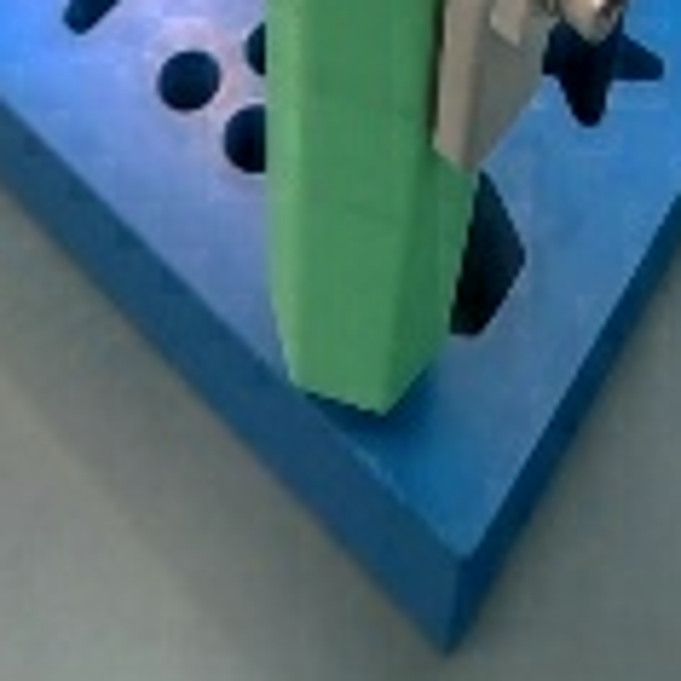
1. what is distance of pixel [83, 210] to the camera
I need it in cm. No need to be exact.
The depth is 25 centimeters.
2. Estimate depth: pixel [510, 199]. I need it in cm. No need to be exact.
The camera is 23 centimeters from pixel [510, 199].
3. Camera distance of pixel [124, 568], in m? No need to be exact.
Looks like 0.25 meters.
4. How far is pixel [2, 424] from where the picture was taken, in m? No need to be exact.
Somewhere near 0.27 meters.
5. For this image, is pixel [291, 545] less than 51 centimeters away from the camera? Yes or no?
Yes
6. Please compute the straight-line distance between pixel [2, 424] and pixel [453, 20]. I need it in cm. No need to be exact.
19 centimeters or so.
